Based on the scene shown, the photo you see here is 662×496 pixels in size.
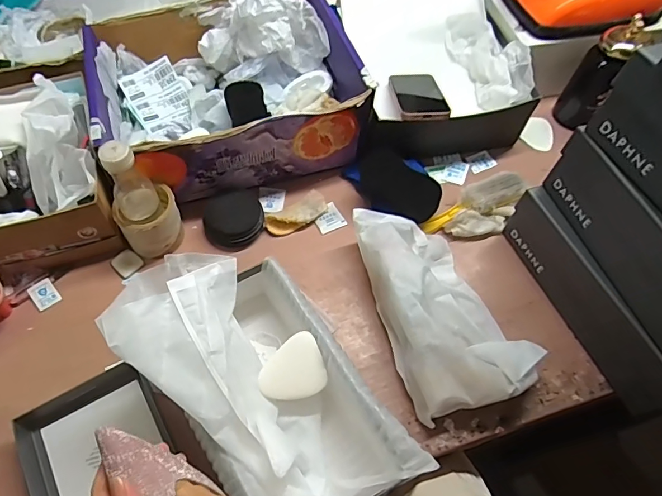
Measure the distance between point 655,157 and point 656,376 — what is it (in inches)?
9.35

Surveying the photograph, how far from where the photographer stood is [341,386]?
0.50 m

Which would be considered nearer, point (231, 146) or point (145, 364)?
point (145, 364)

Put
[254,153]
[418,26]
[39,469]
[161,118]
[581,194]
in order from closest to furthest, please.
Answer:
1. [39,469]
2. [581,194]
3. [254,153]
4. [161,118]
5. [418,26]

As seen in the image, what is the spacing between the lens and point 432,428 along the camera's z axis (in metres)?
0.54

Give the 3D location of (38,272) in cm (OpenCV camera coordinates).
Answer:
(-44.1, 3.6, 61.5)

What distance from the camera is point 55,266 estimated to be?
62.6 centimetres

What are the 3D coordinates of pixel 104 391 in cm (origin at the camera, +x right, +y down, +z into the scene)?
(-29.6, 18.7, 53.2)

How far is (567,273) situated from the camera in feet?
2.04

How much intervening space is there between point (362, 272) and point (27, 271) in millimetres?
497

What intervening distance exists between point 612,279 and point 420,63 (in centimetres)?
48.5

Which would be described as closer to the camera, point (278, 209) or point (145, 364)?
point (145, 364)

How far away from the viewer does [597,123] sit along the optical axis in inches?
21.53

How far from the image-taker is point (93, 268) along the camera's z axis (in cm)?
63.9

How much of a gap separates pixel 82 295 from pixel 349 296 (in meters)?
0.40

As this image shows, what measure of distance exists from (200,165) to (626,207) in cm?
52.6

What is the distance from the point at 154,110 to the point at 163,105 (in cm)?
1.8

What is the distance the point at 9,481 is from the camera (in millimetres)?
472

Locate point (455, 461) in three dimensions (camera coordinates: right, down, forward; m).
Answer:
(0.158, 0.279, 0.587)

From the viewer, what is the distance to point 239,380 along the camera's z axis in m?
0.47

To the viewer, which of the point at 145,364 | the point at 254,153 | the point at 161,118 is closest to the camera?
the point at 145,364

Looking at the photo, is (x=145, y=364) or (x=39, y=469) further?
(x=39, y=469)

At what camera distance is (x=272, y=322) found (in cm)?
60.3
